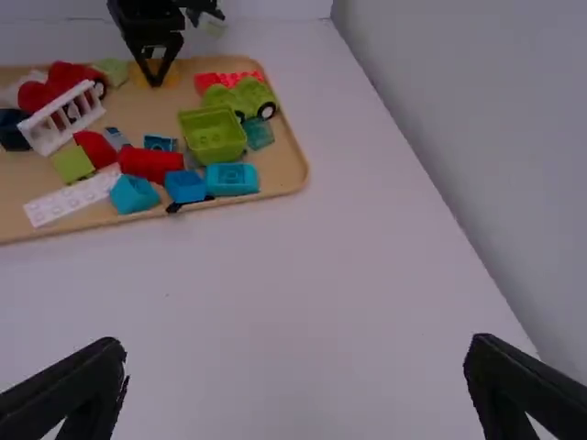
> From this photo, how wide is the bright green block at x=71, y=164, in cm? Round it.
3cm
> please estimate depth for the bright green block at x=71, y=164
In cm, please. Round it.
37cm
